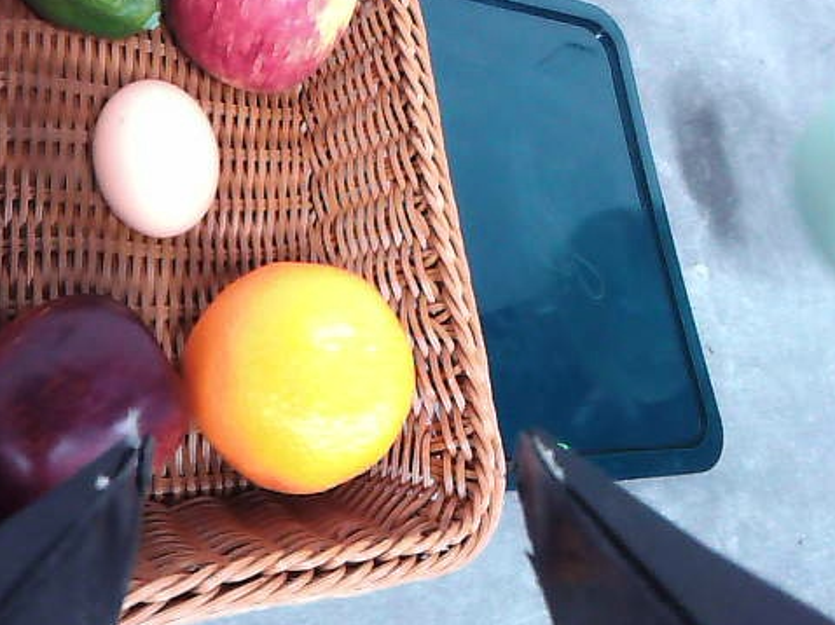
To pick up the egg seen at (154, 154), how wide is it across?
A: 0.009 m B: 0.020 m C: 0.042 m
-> C
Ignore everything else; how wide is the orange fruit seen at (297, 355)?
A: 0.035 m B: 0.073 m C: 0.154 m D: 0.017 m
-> B
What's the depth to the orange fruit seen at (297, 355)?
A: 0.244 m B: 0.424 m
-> A
